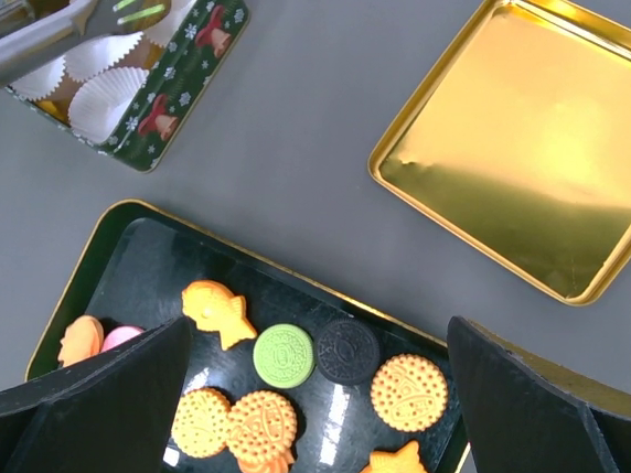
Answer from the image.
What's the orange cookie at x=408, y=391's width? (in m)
0.048 m

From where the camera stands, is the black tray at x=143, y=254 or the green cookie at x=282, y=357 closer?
the green cookie

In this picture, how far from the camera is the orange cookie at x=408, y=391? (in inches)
11.0 in

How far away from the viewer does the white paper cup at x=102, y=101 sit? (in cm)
34.5 cm

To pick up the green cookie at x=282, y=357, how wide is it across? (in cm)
4.3 cm

